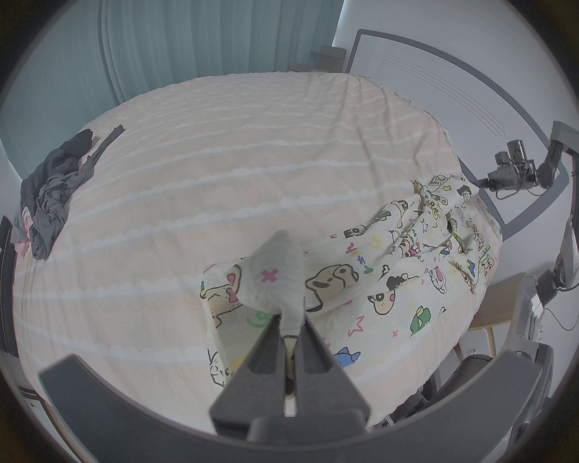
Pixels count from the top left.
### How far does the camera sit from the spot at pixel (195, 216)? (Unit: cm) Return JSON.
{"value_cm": 19}

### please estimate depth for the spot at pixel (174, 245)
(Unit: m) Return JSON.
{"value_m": 0.17}

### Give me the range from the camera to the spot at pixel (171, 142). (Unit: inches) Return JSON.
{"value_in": 10}

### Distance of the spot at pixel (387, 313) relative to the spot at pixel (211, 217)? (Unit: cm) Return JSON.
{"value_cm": 24}

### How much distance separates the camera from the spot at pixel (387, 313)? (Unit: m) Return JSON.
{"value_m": 0.14}

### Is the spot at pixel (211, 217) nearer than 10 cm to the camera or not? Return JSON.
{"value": false}

